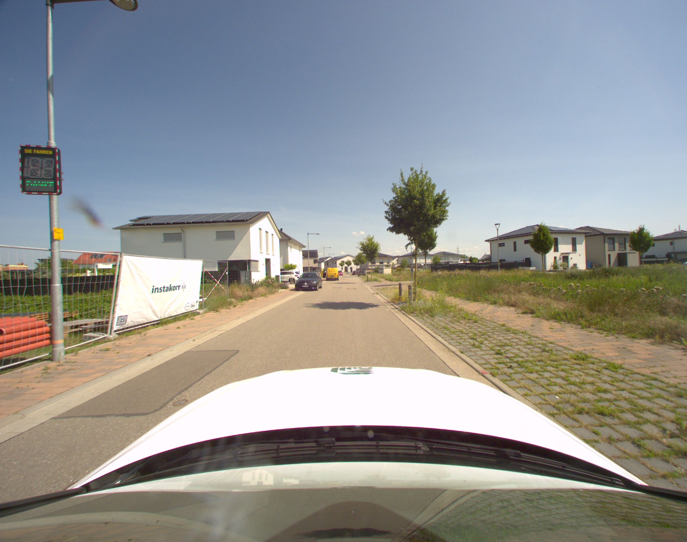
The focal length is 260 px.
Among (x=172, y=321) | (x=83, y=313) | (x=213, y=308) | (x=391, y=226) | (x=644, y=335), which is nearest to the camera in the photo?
(x=644, y=335)

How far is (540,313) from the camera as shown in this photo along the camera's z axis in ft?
23.6

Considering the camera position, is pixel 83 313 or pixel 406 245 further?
pixel 83 313

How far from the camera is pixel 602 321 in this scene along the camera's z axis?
5482mm

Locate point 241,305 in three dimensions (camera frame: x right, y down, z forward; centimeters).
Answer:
(-487, 160, 1167)

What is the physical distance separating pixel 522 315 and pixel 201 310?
10656mm

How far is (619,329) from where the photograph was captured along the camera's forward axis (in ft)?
16.8

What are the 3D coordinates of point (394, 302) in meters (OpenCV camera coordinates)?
(2.12, 1.51, 11.74)

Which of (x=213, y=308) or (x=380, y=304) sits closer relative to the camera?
(x=213, y=308)

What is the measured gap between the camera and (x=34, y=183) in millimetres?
4283

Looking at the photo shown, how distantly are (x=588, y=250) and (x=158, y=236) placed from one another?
2559 inches

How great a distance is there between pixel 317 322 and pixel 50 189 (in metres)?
6.00

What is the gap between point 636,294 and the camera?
643 cm

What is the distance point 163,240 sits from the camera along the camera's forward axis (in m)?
21.7

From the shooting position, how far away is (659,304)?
20.2 feet

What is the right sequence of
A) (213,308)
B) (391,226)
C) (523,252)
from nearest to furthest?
(213,308)
(391,226)
(523,252)

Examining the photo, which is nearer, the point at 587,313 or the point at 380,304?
the point at 587,313

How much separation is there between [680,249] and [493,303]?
83.5 metres

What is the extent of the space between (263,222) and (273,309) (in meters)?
16.6

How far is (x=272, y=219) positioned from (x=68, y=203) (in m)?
23.1

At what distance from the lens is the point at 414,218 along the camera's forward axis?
34.4 feet

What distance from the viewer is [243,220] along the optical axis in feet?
72.6

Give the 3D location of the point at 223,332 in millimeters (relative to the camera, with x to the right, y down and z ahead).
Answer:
(-3234, 1599, 6640)
